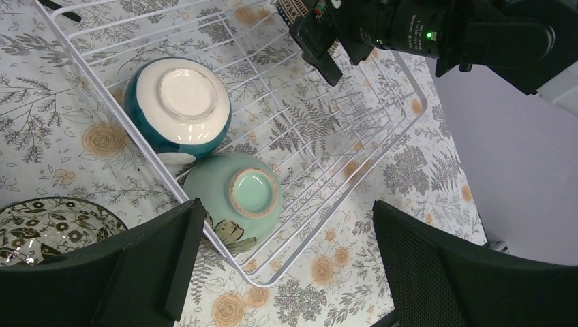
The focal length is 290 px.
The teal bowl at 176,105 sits 28 cm from the camera.
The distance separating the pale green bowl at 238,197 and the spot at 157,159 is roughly 9 cm.
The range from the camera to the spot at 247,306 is 35 cm.
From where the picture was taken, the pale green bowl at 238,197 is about 29 cm away.
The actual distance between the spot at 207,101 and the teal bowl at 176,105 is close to 3 cm.
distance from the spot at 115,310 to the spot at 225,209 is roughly 21 cm
